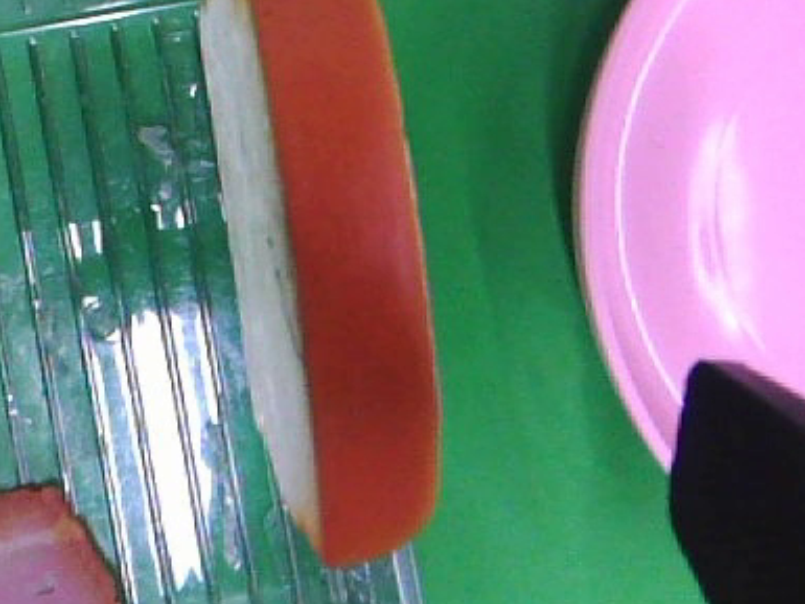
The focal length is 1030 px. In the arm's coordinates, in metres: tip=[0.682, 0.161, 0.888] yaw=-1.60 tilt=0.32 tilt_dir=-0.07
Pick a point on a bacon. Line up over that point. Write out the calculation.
Bacon: pixel (1, 590)
Where the gripper would land: (240, 266)
Error right in the image ≈ -0.062 m
Error up in the image ≈ -0.085 m
Image right, in the arm's axes = (cos(yaw), sin(yaw)) = (cos(-1.60), sin(-1.60)) = (-0.029, -1.000)
Image up, in the arm's axes = (-sin(yaw), cos(yaw)) = (1.000, -0.029)
Move = error right × image right + error up × image up = -0.062 × (-0.029, -1.000) + (-0.085) × (1.000, -0.029) = (-0.083, 0.064) m
New position = tip + move = (0.682, 0.161) + (-0.083, 0.064) = (0.599, 0.225) m
Distance to move = √((-0.083)² + 0.064²) = 0.105 m
Lined up already (within 0.02 m)? 0.105 ≥ 0.02, so no
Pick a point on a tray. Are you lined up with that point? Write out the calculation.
Tray: pixel (24, 47)
Where the gripper would land: (240, 266)
Error right in the image ≈ -0.059 m
Error up in the image ≈ 0.057 m
Image right, in the arm's axes = (cos(yaw), sin(yaw)) = (cos(-1.60), sin(-1.60)) = (-0.029, -1.000)
Image up, in the arm's axes = (-sin(yaw), cos(yaw)) = (1.000, -0.029)
Move = error right × image right + error up × image up = -0.059 × (-0.029, -1.000) + 0.057 × (1.000, -0.029) = (0.059, 0.057) m
New position = tip + move = (0.682, 0.161) + (0.059, 0.057) = (0.741, 0.218) m
Distance to move = √(0.059² + 0.057²) = 0.082 m
Lined up (within 0.02 m)? 0.082 ≥ 0.02, so no
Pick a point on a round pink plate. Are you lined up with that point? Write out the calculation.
Round pink plate: pixel (753, 199)
Where the gripper would land: (240, 266)
Error right in the image ≈ 0.132 m
Error up in the image ≈ 0.020 m
Image right, in the arm's axes = (cos(yaw), sin(yaw)) = (cos(-1.60), sin(-1.60)) = (-0.029, -1.000)
Image up, in the arm's axes = (-sin(yaw), cos(yaw)) = (1.000, -0.029)
Move = error right × image right + error up × image up = 0.132 × (-0.029, -1.000) + 0.020 × (1.000, -0.029) = (0.016, -0.133) m
New position = tip + move = (0.682, 0.161) + (0.016, -0.133) = (0.698, 0.028) m
Distance to move = √(0.016² + (-0.133)²) = 0.134 m
Lined up (within 0.02 m)? 0.134 ≥ 0.02, so no
